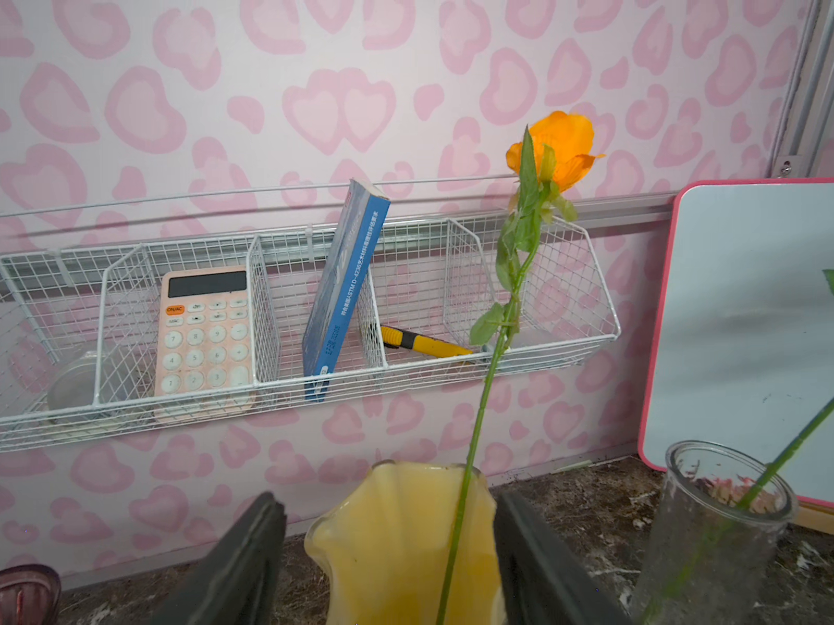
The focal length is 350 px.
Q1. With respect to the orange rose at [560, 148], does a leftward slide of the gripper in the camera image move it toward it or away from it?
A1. away from it

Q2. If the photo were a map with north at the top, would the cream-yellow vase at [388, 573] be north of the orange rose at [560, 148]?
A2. no

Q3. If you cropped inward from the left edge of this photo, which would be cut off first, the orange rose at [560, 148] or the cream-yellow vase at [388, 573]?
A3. the cream-yellow vase

